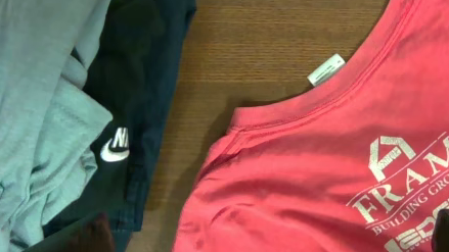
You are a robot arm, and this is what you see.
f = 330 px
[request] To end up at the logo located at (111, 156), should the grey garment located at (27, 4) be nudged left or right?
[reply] Right
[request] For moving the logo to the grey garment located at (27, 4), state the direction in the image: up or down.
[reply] Up
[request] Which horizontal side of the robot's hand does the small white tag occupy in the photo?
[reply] Right
